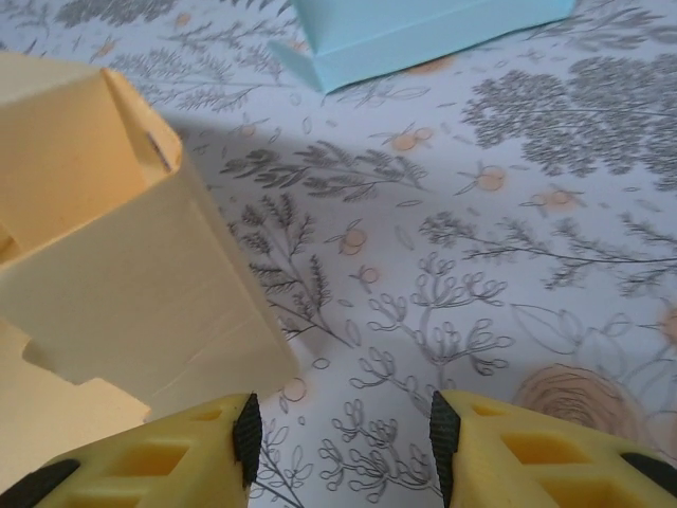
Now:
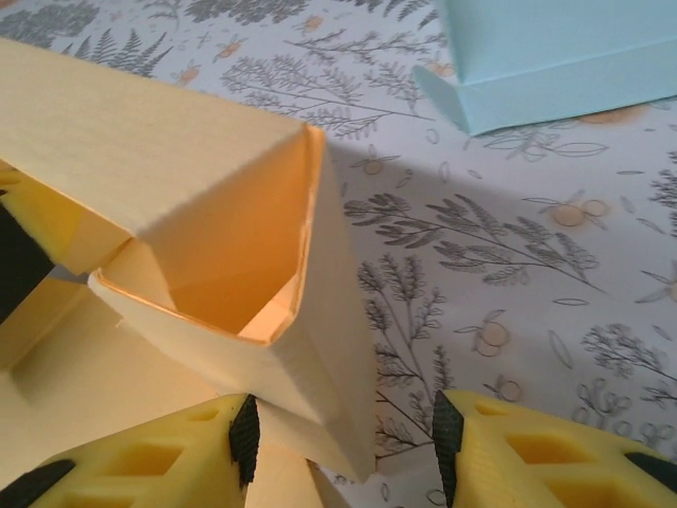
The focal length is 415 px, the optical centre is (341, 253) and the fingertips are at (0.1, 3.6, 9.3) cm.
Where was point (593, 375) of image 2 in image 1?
[428, 250]
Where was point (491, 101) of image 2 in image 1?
[339, 65]
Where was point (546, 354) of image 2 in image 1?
[394, 244]
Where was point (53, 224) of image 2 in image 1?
out of view
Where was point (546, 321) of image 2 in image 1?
[392, 220]
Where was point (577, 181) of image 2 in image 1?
[408, 117]
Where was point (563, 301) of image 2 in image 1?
[404, 203]
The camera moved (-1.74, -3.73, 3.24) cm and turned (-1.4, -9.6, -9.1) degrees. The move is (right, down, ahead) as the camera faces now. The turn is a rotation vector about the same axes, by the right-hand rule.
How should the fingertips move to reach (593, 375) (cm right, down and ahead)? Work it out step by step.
In image 1: (428, 250)
Lens distortion: small
Without the rotation = (428, 250) rotated by (1.4, 9.6, 9.1) degrees = (504, 260)
Disparity in y = 260 - 375 = -115 px
Pixels from centre = 260 - 253 = 7 px
Depth = (focal length * move down - pixels from centre * move ahead) / disparity = (415 * (-3.73) - 7 * 3.24) / (-115) = (-1547.95 - 22.68) / (-115) = -1570.63 / (-115) = 13.7 cm
Right of the camera: about 8.5 cm
Down from the camera: about 4.1 cm
Offset = (right, down, depth) - fingertips = (8.5, 4.1, 13.7) - (0.1, 3.6, 9.3) = (8.4, 0.5, 4.4) cm
Between the fingers? no
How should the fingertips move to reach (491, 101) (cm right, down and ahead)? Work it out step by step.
In image 1: (339, 65)
Lens distortion: small
Without the rotation = (339, 65) rotated by (1.4, 9.6, 9.1) degrees = (441, 57)
Disparity in x = 441 - 491 = -50 px
Pixels from centre = 441 - 341 = 100 px
Depth = (focal length * move right - pixels from centre * move ahead) / disparity = (415 * (-1.74) - 100 * 3.24) / (-50) = (-722.1 - 324) / (-50) = -1046.1 / (-50) = 20.9 cm
Right of the camera: about 7.7 cm
Down from the camera: about -7.8 cm
Offset = (right, down, depth) - fingertips = (7.7, -7.8, 20.9) - (0.1, 3.6, 9.3) = (7.6, -11.4, 11.6) cm
Between the fingers? no
